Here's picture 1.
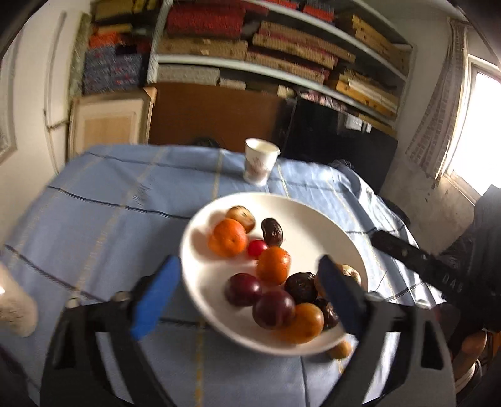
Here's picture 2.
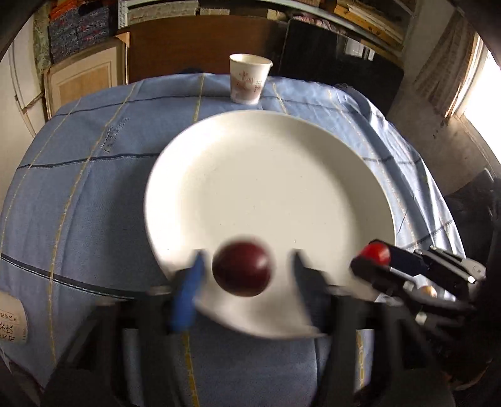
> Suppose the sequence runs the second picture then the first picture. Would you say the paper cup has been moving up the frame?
no
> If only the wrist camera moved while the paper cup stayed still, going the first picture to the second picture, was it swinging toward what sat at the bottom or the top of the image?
the bottom
